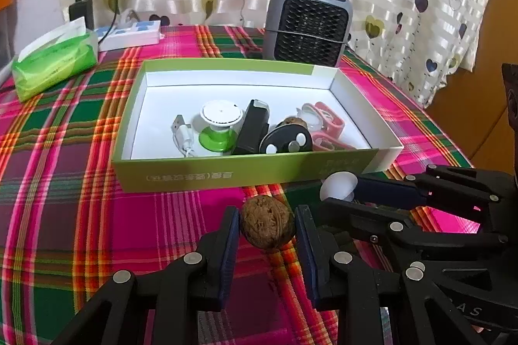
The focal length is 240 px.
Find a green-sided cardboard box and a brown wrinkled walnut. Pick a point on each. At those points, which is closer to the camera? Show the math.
Green-sided cardboard box: pixel (251, 173), depth ≈ 16.5 cm
Brown wrinkled walnut: pixel (267, 226), depth ≈ 10.7 cm
Compare the depths: 10.7 < 16.5
Closer to the camera: brown wrinkled walnut
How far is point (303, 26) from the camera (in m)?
0.280
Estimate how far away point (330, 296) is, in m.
0.064
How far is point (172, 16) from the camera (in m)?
0.419
